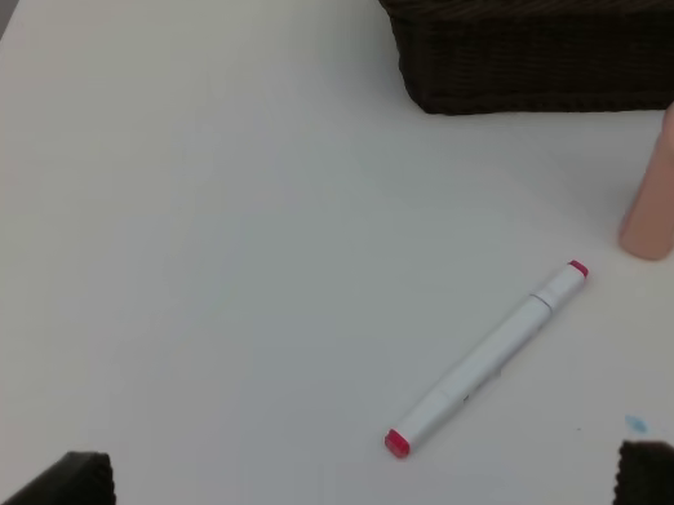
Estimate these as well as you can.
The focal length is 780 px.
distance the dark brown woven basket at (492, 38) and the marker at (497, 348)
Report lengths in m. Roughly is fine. 0.18
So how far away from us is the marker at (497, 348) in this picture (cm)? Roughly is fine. 39
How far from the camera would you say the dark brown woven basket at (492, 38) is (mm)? 445
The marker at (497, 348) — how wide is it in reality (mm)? 16
